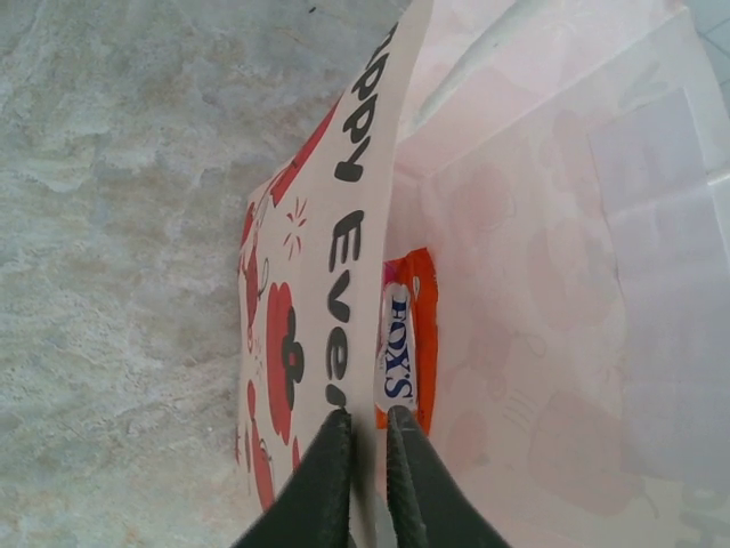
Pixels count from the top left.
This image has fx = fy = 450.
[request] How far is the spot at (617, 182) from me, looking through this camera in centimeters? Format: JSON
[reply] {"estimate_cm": 21}
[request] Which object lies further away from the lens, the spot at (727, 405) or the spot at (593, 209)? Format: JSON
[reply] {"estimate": "spot at (593, 209)"}
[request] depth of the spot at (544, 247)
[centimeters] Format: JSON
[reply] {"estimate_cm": 25}
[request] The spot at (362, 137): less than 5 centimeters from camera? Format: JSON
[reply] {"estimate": false}
